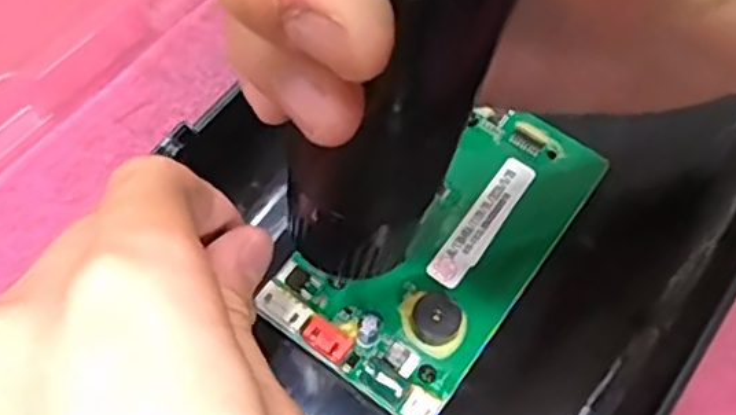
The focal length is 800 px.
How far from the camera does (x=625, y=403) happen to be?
23.2 centimetres

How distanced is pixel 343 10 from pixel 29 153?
0.583ft

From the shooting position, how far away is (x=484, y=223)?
24.7cm

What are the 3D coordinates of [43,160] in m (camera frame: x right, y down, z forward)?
(-0.104, -0.015, 0.254)

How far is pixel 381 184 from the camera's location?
175 mm

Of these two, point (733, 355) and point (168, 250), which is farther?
point (733, 355)

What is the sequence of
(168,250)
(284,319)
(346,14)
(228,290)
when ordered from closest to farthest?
(346,14), (168,250), (228,290), (284,319)

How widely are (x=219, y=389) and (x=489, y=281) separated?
0.424 feet

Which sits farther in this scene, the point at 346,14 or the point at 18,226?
the point at 18,226

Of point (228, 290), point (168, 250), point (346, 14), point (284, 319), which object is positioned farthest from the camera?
point (284, 319)

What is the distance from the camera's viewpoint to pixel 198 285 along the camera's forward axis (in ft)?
0.447

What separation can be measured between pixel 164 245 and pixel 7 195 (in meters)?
0.136

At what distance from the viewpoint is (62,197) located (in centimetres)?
24.9

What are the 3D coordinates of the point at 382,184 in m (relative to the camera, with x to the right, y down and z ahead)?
(0.003, -0.005, 0.175)

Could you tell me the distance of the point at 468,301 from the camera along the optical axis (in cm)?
23.9

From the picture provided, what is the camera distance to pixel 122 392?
0.405ft

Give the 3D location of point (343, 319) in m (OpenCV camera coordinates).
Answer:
(-0.007, 0.032, 0.230)

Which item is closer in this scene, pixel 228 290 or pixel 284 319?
pixel 228 290

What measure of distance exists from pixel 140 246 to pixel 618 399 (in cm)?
15.5

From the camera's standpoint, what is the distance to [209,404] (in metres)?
0.126

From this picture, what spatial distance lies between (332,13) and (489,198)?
0.146m

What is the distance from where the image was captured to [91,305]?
0.419 ft

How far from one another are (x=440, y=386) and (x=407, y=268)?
36mm
